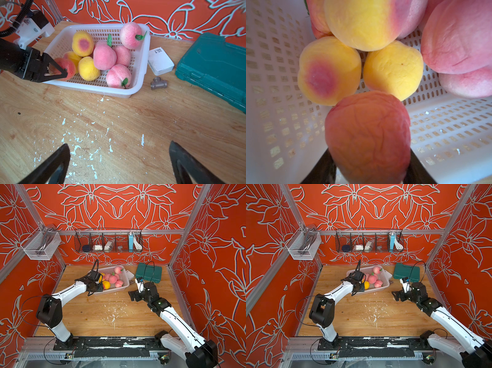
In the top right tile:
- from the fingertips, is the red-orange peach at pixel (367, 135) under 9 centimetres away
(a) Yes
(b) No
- (a) Yes
